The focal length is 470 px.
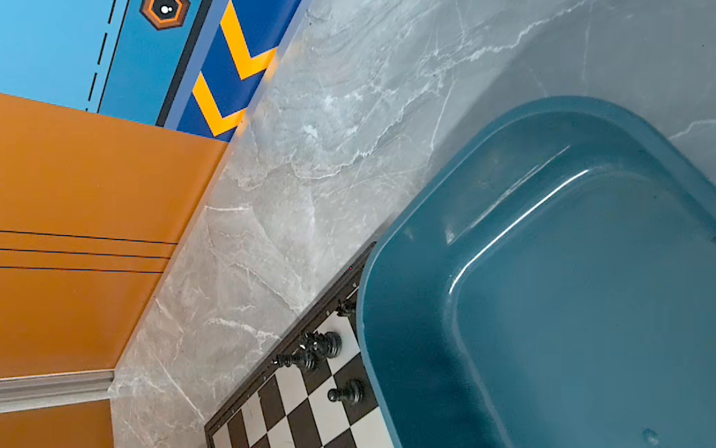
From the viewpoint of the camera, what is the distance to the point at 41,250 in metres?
0.591

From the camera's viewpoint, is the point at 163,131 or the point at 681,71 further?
the point at 163,131

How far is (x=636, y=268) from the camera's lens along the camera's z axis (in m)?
0.225

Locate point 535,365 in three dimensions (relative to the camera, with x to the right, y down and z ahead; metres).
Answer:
(0.089, 0.068, 0.253)

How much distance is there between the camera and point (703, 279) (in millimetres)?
208

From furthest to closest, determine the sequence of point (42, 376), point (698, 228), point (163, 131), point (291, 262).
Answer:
point (42, 376) > point (163, 131) > point (291, 262) > point (698, 228)

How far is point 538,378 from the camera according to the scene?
0.251 metres

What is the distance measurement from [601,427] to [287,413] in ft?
0.775

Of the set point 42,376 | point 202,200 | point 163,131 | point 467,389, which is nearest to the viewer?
point 467,389

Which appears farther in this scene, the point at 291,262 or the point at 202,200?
the point at 202,200

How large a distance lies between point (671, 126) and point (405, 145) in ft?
0.510

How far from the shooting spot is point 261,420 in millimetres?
410

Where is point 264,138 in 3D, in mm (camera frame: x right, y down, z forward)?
(-102, -85, 488)

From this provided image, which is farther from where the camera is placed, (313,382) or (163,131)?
(163,131)

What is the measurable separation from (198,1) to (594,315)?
0.420 m

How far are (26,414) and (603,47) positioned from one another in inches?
38.63

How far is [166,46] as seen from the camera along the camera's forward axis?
18.32 inches

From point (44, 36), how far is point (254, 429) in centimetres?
39.5

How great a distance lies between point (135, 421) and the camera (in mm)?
727

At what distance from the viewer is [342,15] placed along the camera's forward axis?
15.94 inches

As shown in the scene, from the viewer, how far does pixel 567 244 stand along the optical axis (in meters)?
0.247

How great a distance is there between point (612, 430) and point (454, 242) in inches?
4.21

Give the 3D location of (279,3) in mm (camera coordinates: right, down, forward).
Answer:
(-85, -216, 484)
